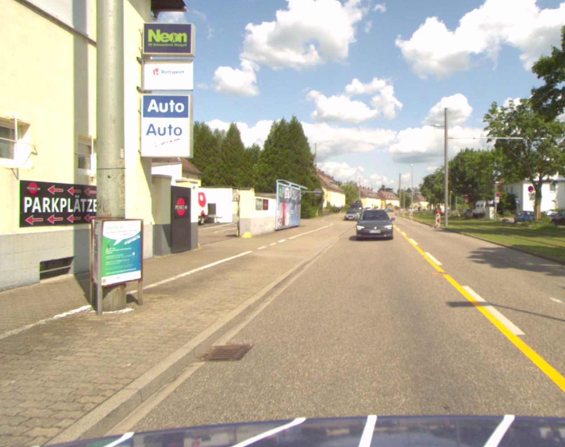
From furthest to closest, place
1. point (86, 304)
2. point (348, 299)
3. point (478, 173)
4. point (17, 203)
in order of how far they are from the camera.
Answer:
point (478, 173) > point (17, 203) > point (348, 299) > point (86, 304)

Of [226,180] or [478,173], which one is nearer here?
[478,173]

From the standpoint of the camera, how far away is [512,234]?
22.6 m

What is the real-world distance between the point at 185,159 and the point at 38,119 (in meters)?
3.24

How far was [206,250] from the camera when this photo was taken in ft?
50.2

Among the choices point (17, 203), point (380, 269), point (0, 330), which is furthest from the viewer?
point (380, 269)

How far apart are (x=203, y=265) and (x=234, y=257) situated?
193 centimetres

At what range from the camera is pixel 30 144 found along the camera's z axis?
27.2 ft

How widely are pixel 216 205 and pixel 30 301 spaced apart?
2669 cm

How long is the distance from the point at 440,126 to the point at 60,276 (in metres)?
30.3

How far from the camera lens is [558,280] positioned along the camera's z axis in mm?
8285

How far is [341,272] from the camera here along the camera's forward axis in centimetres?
1066

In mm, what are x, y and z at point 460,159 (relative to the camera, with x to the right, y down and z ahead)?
(27107, -9568, 56751)

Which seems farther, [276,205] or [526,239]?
[276,205]

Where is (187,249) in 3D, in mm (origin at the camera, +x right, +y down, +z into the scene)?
(-2733, 799, 13792)

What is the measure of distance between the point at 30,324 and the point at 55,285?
2767 mm

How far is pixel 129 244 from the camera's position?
6.42 metres

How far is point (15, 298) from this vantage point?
26.1ft

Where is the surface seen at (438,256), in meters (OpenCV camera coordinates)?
(5.09, 1.09, 12.31)

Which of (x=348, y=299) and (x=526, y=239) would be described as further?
(x=526, y=239)

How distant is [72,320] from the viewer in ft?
21.1

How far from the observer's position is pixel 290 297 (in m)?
8.08

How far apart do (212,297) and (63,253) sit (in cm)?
323
